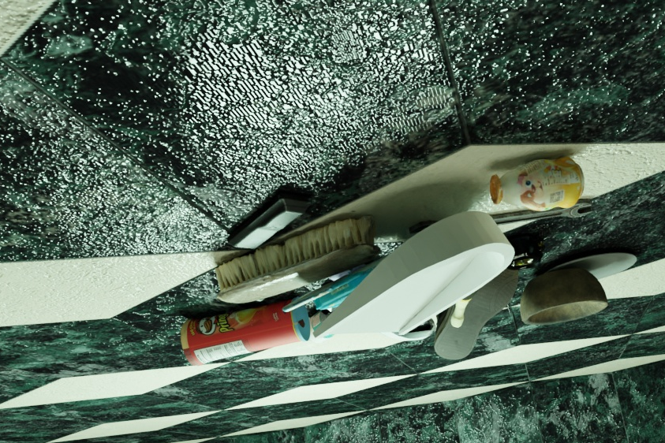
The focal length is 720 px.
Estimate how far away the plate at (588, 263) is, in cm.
136.6
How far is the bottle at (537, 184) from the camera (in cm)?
88.2
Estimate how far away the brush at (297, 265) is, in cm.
102.7
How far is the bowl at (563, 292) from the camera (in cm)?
137.0
